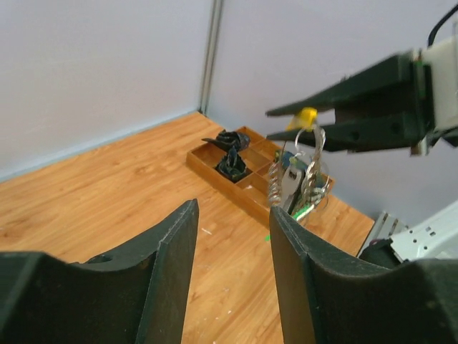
Along the gripper's pointing direction, the small silver key lies ahead of the fingertips by 6 centimetres.
The forward offset of the yellow tag from the gripper's fingertips along the gripper's pointing direction is 11 centimetres.
The TCP must translate sideways to align with the yellow tag, by 6 centimetres right.
